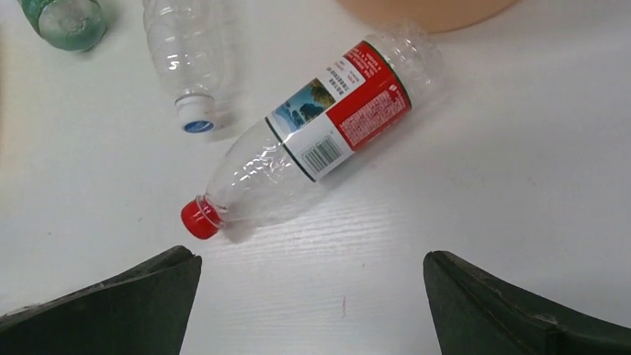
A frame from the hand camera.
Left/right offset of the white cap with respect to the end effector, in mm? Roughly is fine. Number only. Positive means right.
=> -96
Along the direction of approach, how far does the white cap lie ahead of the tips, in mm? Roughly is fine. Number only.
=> 187
